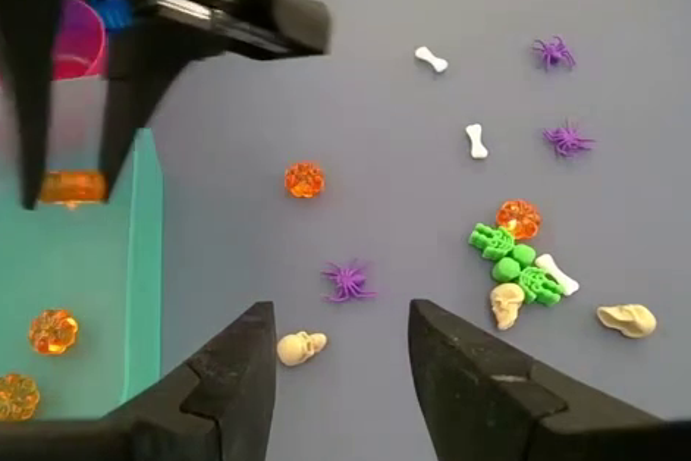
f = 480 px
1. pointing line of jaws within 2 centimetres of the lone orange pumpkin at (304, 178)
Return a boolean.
True
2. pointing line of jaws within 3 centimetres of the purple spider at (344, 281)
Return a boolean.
False
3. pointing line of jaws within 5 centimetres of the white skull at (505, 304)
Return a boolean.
False
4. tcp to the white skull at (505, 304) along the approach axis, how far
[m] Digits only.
0.119
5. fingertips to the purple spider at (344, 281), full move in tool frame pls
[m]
right by 0.015, down by 0.051, forward by 0.139
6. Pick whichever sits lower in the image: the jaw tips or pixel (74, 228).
The jaw tips
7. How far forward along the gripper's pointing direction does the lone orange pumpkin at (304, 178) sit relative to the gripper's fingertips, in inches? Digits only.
7.5
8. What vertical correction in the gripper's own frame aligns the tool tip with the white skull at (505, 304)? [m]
down by 0.055
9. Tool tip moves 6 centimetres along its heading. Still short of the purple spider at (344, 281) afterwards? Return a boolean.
True
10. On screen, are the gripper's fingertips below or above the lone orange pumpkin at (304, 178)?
Below
